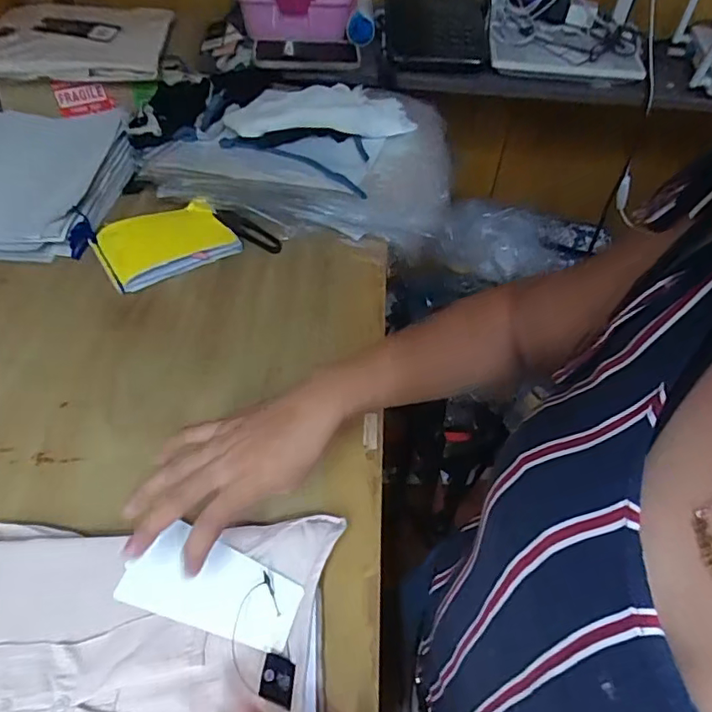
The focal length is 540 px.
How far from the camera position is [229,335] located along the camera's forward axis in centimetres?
55.8

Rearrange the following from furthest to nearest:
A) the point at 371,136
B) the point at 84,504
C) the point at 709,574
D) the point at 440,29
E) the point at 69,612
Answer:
the point at 440,29, the point at 371,136, the point at 84,504, the point at 69,612, the point at 709,574

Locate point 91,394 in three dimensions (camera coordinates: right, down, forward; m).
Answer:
(-0.245, 0.035, 0.498)

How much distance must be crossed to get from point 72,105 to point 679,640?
3.091 ft

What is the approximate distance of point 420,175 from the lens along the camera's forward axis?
2.143 ft

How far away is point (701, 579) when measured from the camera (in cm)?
17.6

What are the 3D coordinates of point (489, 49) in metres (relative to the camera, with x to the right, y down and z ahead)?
(0.203, -0.466, 0.818)

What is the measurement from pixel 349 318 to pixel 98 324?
0.848 feet

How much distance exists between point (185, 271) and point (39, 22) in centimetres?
51.3

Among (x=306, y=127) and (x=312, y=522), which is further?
(x=306, y=127)

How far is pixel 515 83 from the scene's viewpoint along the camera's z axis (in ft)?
2.63

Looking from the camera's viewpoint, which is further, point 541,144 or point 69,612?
point 541,144

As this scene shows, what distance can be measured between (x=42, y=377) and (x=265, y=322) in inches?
8.58

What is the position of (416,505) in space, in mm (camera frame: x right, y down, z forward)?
(139, 346, 1245)

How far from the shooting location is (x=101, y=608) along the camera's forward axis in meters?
0.35

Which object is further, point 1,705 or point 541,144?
point 541,144

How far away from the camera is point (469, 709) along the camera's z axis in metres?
0.29

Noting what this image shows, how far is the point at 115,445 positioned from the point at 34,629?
0.512ft

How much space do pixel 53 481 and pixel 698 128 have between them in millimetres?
1269

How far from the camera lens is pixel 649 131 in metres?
1.09

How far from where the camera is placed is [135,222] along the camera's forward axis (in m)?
0.63

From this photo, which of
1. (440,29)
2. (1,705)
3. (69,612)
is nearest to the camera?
(1,705)

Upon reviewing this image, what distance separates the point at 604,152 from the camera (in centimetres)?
111.1
